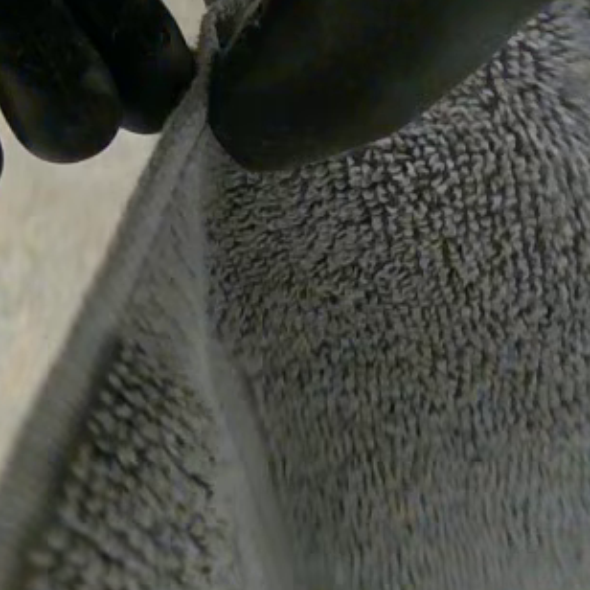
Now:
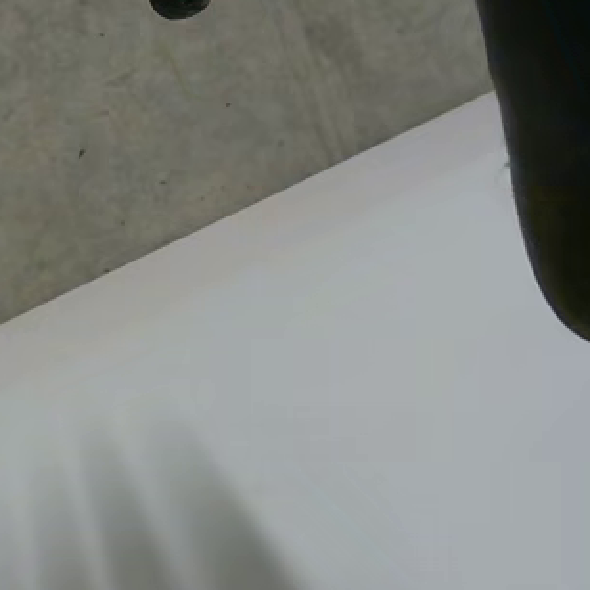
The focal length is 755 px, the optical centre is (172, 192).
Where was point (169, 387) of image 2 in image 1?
out of view
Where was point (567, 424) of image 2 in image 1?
out of view
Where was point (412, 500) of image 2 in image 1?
out of view
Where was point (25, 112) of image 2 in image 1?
[25, 340]
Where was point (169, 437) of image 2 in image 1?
out of view
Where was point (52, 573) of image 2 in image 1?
out of view
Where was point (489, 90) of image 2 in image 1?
hidden
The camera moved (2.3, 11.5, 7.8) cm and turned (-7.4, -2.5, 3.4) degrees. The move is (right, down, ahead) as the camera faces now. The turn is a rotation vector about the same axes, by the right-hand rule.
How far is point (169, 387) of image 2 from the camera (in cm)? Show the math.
In image 1: out of view, so can't triangulate
Depth ≈ 36.0 cm
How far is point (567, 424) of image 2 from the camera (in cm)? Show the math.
In image 1: out of view, so can't triangulate
Depth ≈ 22.2 cm
